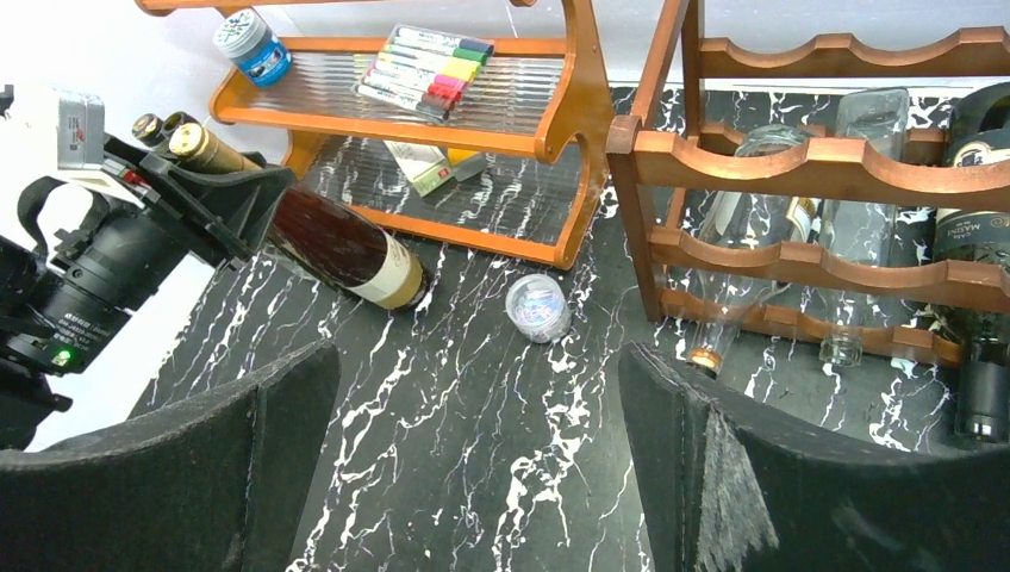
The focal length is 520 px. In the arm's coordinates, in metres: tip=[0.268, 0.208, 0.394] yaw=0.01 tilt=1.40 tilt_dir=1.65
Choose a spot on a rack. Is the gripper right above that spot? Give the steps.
Rack: pixel (833, 167)
Going straight down, the gripper lands at: (642, 504)
Error right in the picture ≈ 0.148 m
Error up in the picture ≈ 0.128 m
Picture right, in the arm's axes = (cos(yaw), sin(yaw)) = (cos(0.01), sin(0.01)) = (1.000, 0.010)
Picture up, in the arm's axes = (-sin(yaw), cos(yaw)) = (-0.010, 1.000)
Move = error right · picture right + error up · picture up = 0.148 · (1.000, 0.010) + 0.128 · (-0.010, 1.000) = (0.147, 0.129) m
New position = tip + move = (0.268, 0.208) + (0.147, 0.129) = (0.415, 0.337) m
Length of the move = √(0.147² + 0.129²) = 0.196 m
Lined up (within 0.02 m)? 0.196 ≥ 0.02, so no
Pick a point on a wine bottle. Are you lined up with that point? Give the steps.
Wine bottle: pixel (856, 223)
Going straight down, the gripper lands at: (642, 504)
Error right in the picture ≈ 0.216 m
Error up in the picture ≈ 0.200 m
Picture right, in the arm's axes = (cos(yaw), sin(yaw)) = (cos(0.01), sin(0.01)) = (1.000, 0.010)
Picture up, in the arm's axes = (-sin(yaw), cos(yaw)) = (-0.010, 1.000)
Move = error right · picture right + error up · picture up = 0.216 · (1.000, 0.010) + 0.200 · (-0.010, 1.000) = (0.214, 0.202) m
New position = tip + move = (0.268, 0.208) + (0.214, 0.202) = (0.482, 0.410) m
Length of the move = √(0.214² + 0.202²) = 0.294 m
Lined up (within 0.02 m)? 0.294 ≥ 0.02, so no
